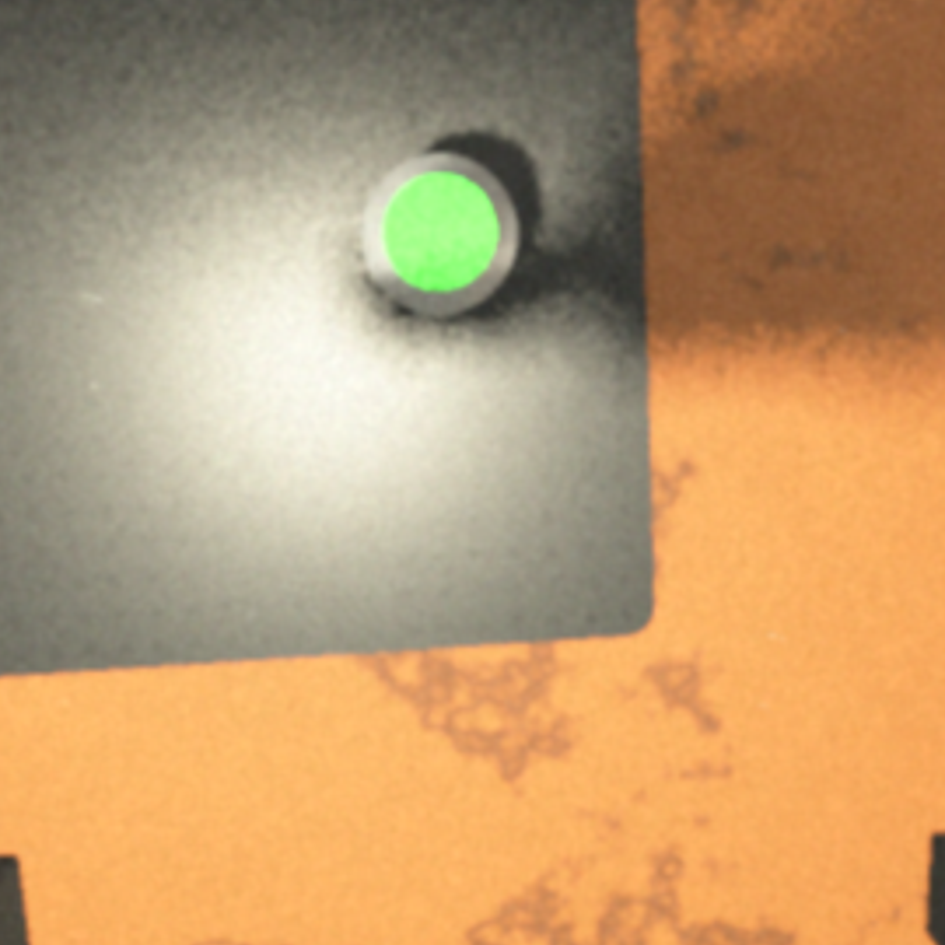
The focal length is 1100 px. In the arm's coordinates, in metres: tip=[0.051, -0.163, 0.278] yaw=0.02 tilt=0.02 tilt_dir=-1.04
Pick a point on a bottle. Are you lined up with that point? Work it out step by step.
Bottle: pixel (439, 232)
Where the gripper would land: (445, 406)
Offset right in the image ~ -0.001 m
Offset up in the image ~ 0.061 m
Image right, in the arm's axes = (cos(yaw), sin(yaw)) = (cos(0.02), sin(0.02)) = (1.000, 0.020)
Image up, in the arm's axes = (-sin(yaw), cos(yaw)) = (-0.020, 1.000)
Move = offset right * image right + offset up * image up = -0.001 * (1.000, 0.020) + 0.061 * (-0.020, 1.000) = (-0.002, 0.061) m
New position = tip + move = (0.051, -0.163) + (-0.002, 0.061) = (0.049, -0.102) m
Distance to move = sqrt((-0.002)**2 + 0.061**2) = 0.061 m
Lined up (within 0.02 m)? 0.061 >= 0.02, so no
